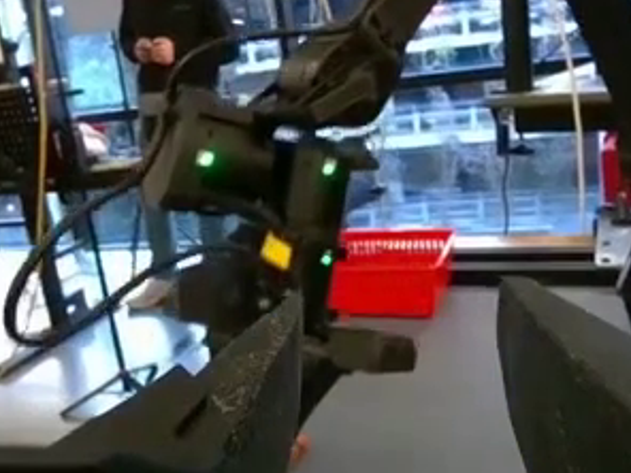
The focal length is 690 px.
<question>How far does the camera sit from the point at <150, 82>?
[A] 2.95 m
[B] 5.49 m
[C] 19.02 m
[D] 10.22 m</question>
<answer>A</answer>
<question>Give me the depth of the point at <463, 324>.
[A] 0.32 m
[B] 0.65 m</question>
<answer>B</answer>
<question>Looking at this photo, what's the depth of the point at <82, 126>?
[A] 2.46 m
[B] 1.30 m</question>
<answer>A</answer>
